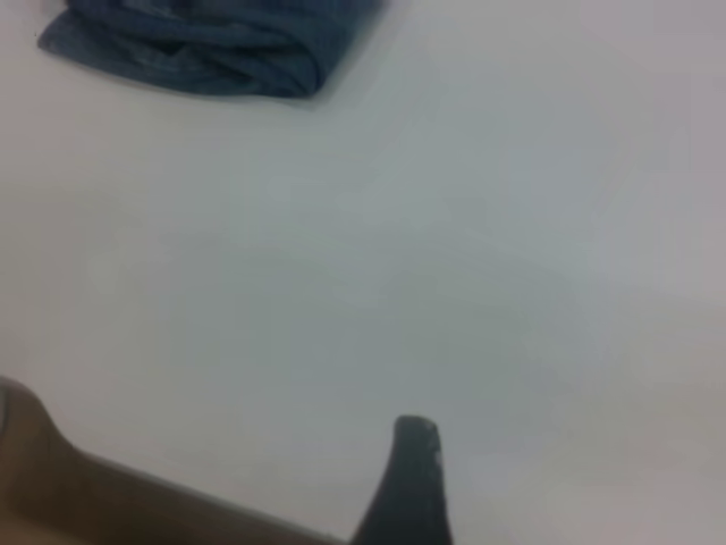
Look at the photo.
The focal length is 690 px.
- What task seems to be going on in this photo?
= Possibly handling or folding cloth
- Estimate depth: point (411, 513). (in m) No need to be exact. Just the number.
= 0.09
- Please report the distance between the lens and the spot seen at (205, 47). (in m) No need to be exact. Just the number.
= 0.54
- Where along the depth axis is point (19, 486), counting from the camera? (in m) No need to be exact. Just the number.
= 0.37
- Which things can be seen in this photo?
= A crumpled dark blue cloth, a pale flat surface, a dark gripper finger and a blurry brown shape along the lower left edge.
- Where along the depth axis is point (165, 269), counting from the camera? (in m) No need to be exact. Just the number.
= 0.45
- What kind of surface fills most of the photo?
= A plain, pale grey-white flat surface
